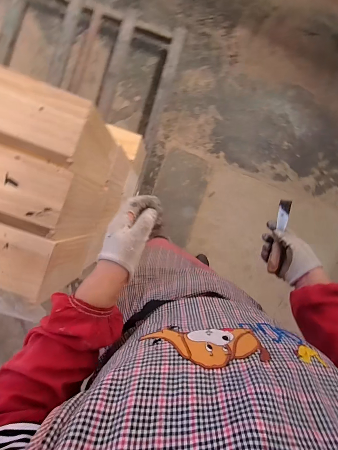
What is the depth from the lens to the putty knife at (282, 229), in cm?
55.8
